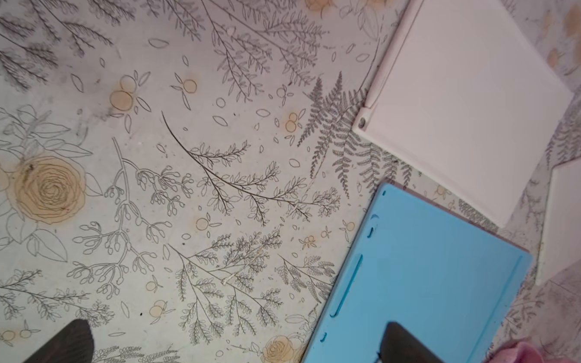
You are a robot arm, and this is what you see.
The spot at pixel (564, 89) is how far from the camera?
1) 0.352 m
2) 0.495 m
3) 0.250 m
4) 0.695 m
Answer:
1
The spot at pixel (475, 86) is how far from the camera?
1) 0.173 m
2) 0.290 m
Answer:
2
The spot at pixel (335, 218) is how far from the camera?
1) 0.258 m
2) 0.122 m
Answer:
1
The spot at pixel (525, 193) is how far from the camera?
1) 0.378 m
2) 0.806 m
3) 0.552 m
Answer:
1
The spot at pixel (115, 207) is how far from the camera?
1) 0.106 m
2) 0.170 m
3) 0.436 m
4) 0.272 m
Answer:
2
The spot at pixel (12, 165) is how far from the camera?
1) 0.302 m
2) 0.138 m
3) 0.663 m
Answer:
2
